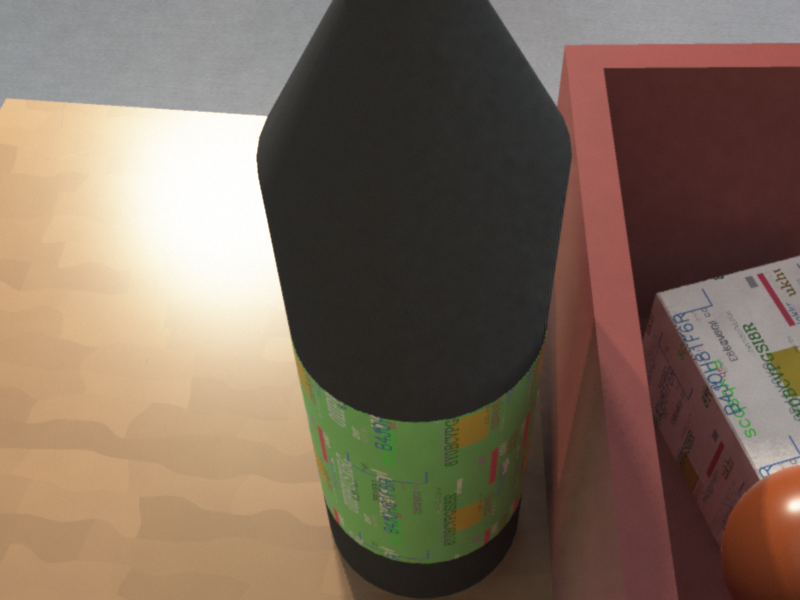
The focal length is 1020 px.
Q: From the camera's viewpoint, is the spot at (409, 205) closer in than the spot at (146, 139)?
A: yes
Q: Depth estimate for the spot at (353, 526), please.
A: about 40.9 cm
Q: The spot at (713, 505) — depth?
A: about 44.7 cm
Q: For this image, determine the depth of the spot at (787, 593).
A: about 32.4 cm
Q: Along the viewing direction, how far away is the spot at (564, 254)?
A: about 40.4 cm
